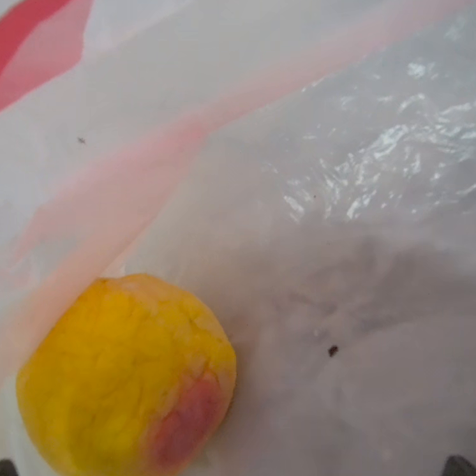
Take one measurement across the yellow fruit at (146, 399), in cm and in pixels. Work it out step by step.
Actual span ≈ 5.1 cm
Edges: (53, 328), (204, 444)
Apparent span = sqrt((204 - 53)^2 + (444 - 328)^2) = 190 px
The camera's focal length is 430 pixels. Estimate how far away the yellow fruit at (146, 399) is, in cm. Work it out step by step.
Depth = focal length * actual span / apparent span = 430 * 5.1 / 190 = 11.5 cm
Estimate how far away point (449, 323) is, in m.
0.11
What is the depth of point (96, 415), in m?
0.10
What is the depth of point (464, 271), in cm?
10.8
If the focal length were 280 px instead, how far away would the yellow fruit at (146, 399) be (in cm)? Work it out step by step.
Depth = focal length * actual span / apparent span = 280 * 5.1 / 190 = 7.5 cm
